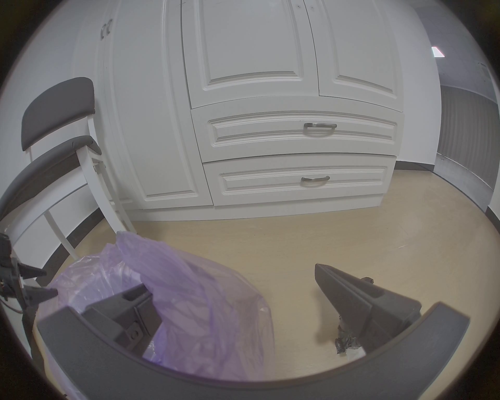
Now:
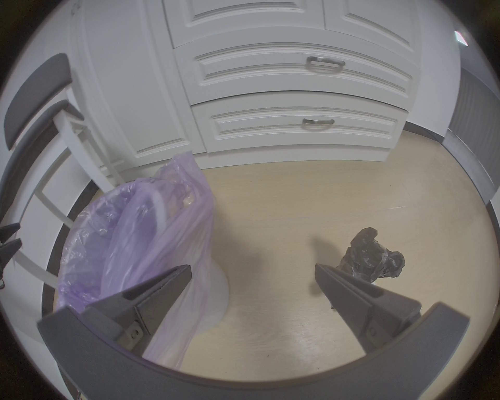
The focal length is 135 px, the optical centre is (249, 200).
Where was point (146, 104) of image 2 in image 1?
[162, 155]
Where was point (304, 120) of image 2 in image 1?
[302, 179]
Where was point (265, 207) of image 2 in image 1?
[269, 260]
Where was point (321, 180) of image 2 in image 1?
[320, 232]
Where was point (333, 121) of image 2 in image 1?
[329, 177]
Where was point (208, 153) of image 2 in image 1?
[215, 206]
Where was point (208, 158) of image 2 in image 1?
[214, 211]
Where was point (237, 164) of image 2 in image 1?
[241, 218]
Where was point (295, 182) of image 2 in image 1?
[296, 236]
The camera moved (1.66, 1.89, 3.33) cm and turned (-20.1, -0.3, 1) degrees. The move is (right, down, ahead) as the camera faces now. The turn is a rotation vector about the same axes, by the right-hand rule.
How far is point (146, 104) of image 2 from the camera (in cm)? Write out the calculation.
Same point in image 1: (162, 155)
Lens distortion: too large to triangulate
Estimated depth ≈ 32.2 cm
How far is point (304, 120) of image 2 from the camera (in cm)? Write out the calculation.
Same point in image 1: (302, 179)
Lens distortion: too large to triangulate
Estimated depth ≈ 36.9 cm
